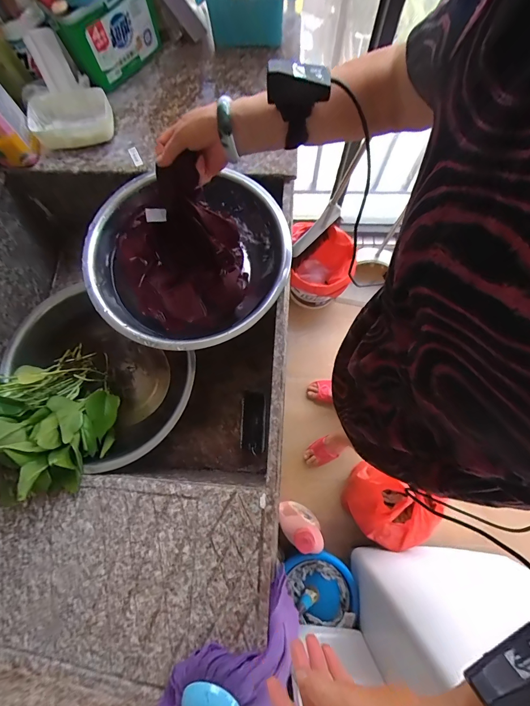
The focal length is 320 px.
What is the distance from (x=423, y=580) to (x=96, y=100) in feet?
4.878

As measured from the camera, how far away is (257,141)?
1.320 feet

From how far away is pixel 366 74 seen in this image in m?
0.364

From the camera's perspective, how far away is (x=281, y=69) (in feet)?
1.101

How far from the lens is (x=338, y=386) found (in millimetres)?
747

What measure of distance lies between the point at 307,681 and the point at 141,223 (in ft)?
2.302

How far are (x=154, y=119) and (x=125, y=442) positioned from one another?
654 mm

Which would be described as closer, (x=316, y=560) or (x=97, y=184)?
(x=97, y=184)

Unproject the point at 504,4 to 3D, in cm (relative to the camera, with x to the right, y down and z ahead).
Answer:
(15.5, -22.5, 20.6)

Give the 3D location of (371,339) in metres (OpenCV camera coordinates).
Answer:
(0.183, -0.024, 0.546)

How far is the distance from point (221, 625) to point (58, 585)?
11.55 inches

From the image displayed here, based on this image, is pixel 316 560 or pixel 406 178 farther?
pixel 406 178

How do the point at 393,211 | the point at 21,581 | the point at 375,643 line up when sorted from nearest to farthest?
the point at 21,581, the point at 375,643, the point at 393,211

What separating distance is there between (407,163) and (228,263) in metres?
1.073

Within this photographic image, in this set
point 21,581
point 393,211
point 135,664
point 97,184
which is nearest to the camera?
point 135,664

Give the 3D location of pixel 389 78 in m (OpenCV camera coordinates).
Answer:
(0.145, -0.321, 0.373)

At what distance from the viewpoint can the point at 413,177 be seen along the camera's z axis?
124.7 cm

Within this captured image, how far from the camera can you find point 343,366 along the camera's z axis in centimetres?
73.4

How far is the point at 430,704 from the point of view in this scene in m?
0.260

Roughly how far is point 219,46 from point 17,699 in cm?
119.5

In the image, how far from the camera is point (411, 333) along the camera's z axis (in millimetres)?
314

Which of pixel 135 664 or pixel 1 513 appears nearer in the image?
pixel 135 664

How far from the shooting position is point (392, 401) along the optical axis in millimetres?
508
